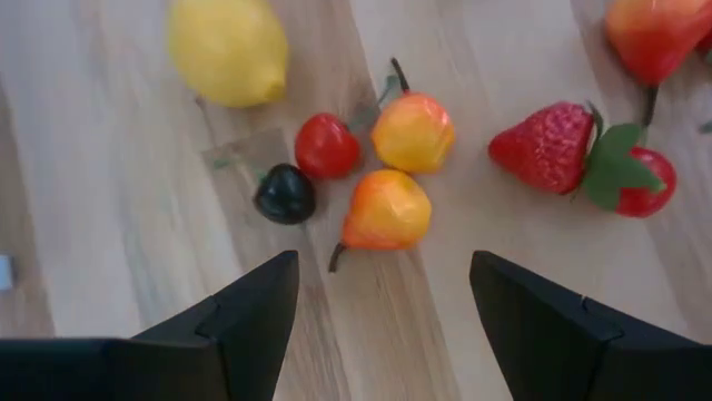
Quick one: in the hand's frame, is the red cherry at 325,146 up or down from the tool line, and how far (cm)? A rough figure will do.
It's 3 centimeters up.

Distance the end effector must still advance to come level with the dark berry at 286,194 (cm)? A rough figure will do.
4 centimeters or so.

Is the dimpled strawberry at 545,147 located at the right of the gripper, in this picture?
yes

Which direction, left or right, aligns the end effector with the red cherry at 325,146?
Left!

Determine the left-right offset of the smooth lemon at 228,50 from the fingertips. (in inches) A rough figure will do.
My estimate is 2 inches left.

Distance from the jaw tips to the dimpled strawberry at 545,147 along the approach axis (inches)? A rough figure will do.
1 inch from the fingertips.

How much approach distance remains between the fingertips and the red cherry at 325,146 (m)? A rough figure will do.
About 0.04 meters, forward only.

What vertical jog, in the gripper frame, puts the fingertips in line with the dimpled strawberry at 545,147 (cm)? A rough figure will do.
Move 3 centimeters up.

